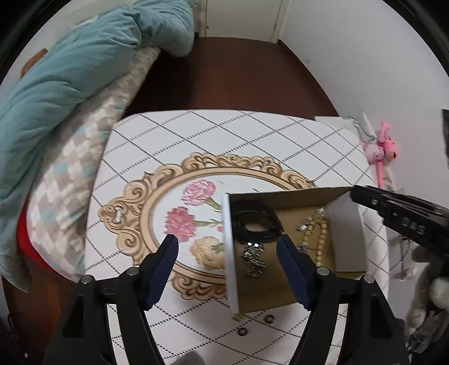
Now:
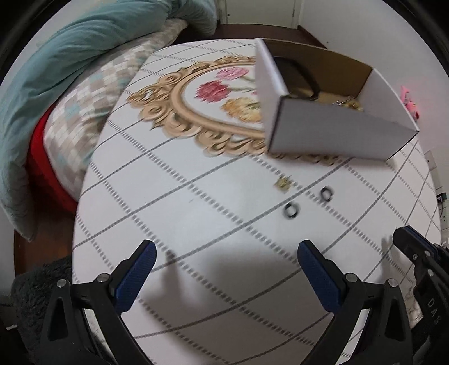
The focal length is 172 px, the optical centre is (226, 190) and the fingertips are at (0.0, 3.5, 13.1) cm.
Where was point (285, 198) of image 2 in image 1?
[238, 325]
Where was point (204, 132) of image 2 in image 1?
[177, 278]
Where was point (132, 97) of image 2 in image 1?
[103, 212]
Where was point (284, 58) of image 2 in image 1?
[246, 212]
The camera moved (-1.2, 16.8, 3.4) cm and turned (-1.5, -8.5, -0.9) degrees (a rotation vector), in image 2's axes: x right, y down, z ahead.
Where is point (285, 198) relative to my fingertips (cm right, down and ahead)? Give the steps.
Match in image 1: (238, 325)
Lens distortion: too large to triangulate
Depth by eye ~ 14.4 cm
Right of the camera ~ 5.2 cm
Down from the camera ~ 0.7 cm
Offset = (right, down, depth) - fingertips = (5.2, 0.7, 14.4) - (0.0, 3.5, 13.1) = (5.2, -2.8, 1.3) cm
Would closing now pinch that exact spot? no
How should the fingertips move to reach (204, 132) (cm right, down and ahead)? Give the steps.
Match in image 1: (177, 278)
Lens distortion: too large to triangulate
Depth by eye ~ 17.2 cm
Right of the camera ~ -2.3 cm
Down from the camera ~ -6.1 cm
Offset = (right, down, depth) - fingertips = (-2.3, -6.1, 17.2) - (0.0, 3.5, 13.1) = (-2.3, -9.6, 4.1) cm
Would closing now pinch that exact spot? no
